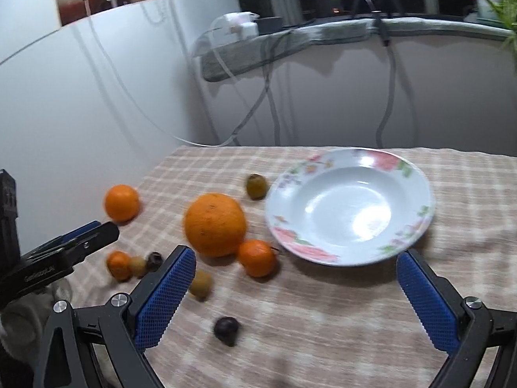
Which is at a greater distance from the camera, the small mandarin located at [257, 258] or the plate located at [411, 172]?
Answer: plate
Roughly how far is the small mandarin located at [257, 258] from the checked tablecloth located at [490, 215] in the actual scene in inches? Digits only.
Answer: 10
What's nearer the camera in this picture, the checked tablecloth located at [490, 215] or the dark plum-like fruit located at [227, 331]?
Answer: dark plum-like fruit
